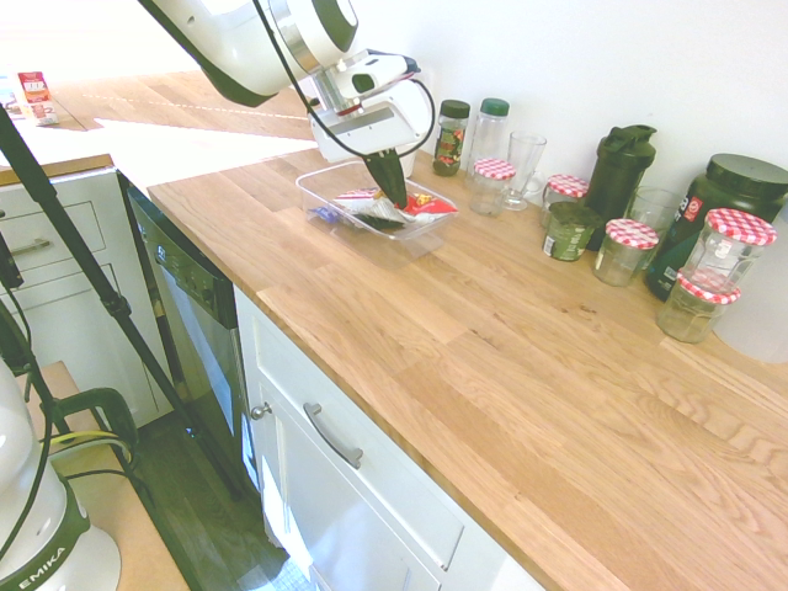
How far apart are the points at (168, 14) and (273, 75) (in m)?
0.125
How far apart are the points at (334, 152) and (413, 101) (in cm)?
16.9
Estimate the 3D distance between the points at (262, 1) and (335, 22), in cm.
8.1
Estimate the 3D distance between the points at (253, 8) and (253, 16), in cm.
1.1
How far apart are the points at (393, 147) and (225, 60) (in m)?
0.252
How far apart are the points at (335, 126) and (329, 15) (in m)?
0.202
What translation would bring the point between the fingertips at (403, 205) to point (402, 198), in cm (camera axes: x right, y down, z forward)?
-0.2, -0.6, -1.7
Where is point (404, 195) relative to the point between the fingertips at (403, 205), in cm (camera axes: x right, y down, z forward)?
0.2, -1.2, -1.4
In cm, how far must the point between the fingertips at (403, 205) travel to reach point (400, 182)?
3.9
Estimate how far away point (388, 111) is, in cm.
62.8
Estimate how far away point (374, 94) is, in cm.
60.8
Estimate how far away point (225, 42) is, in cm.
51.4
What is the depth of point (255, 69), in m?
0.532
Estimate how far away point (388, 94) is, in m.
0.599
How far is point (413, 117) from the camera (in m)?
0.609
